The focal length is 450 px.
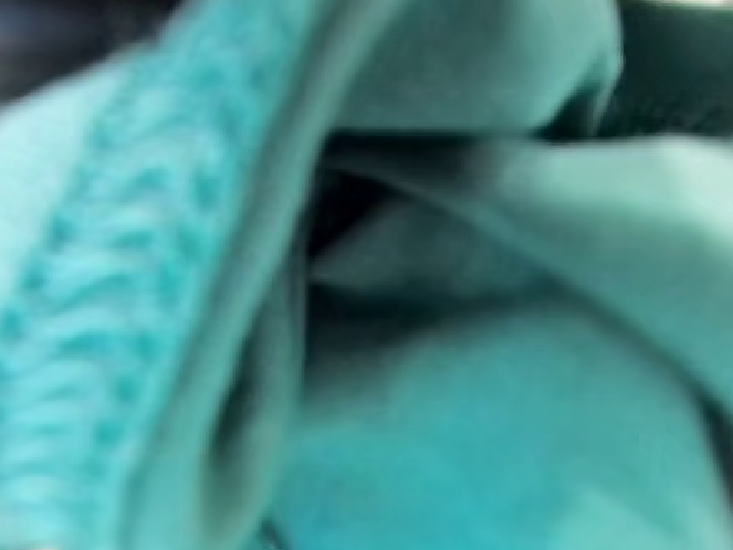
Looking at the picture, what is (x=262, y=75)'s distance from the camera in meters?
0.046

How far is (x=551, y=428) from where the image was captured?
6.2 centimetres

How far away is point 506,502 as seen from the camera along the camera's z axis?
0.061 m

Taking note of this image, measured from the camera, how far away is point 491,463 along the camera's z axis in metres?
0.063

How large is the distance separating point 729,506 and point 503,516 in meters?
0.030

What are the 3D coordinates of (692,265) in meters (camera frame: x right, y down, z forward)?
(0.040, -0.001, 0.058)

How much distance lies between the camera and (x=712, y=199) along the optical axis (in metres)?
0.059

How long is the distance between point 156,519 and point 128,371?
0.019 meters

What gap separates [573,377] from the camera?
0.063 meters

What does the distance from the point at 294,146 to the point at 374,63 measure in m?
0.015

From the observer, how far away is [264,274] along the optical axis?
5.2 centimetres

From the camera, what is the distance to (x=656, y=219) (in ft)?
0.194

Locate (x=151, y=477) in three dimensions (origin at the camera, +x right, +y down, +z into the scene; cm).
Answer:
(-2.5, 2.4, 5.2)

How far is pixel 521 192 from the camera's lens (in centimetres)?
6.2

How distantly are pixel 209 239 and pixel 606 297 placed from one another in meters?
0.051

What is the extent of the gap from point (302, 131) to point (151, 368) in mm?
31

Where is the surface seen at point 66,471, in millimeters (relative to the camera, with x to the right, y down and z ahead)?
(-35, 23, 51)

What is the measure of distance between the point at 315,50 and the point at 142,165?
0.022 metres
